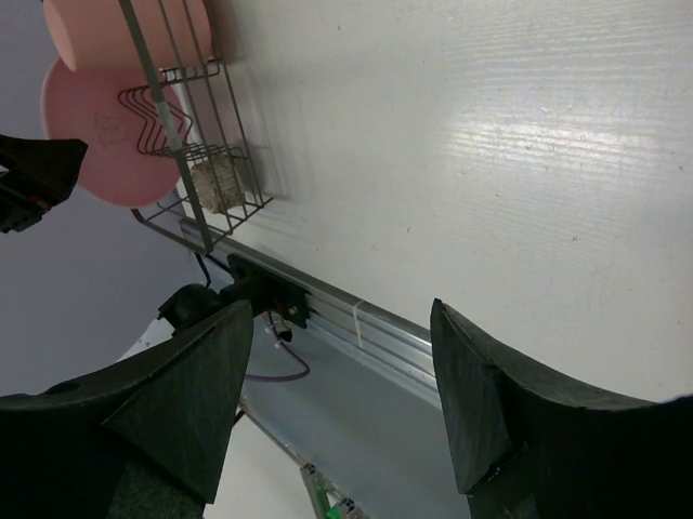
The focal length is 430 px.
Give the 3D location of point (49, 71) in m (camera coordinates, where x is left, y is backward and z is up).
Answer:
(0.346, -0.475, 0.210)

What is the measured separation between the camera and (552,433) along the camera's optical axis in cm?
5.5

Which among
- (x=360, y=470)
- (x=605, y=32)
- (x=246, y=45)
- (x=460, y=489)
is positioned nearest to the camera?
(x=460, y=489)

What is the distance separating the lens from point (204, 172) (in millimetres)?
523

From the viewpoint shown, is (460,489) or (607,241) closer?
(460,489)

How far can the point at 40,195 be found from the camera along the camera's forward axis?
414 mm

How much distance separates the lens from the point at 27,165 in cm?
39.4

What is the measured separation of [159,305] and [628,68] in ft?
2.817

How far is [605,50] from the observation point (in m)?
0.223

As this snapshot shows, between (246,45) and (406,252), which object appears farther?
(246,45)

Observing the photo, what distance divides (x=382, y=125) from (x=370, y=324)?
0.782 ft

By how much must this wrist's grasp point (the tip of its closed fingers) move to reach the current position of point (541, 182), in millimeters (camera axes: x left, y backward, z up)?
(-129, -130, 68)

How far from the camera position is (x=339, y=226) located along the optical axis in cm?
46.6

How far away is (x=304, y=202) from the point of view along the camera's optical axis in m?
0.496

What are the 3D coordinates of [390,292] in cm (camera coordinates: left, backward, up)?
(-3.8, -45.2, -3.7)

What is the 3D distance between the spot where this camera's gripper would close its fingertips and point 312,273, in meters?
0.412

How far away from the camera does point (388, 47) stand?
321 millimetres

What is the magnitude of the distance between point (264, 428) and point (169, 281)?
0.469 metres

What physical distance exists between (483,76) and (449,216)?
11.2cm

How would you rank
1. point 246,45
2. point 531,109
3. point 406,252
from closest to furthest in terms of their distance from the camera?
point 531,109 → point 406,252 → point 246,45

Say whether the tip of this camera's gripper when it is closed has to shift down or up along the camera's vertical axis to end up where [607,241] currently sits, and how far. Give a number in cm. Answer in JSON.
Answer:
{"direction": "up", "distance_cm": 2.8}

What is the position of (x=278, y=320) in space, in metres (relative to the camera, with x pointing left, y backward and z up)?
(0.123, -0.688, -0.103)

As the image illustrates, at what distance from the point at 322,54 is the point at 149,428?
365 mm

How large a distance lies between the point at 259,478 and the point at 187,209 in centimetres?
75.7

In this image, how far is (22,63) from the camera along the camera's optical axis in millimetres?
619

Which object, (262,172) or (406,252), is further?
(262,172)

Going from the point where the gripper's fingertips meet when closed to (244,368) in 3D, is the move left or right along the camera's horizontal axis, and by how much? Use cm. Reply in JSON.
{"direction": "left", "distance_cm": 3.0}
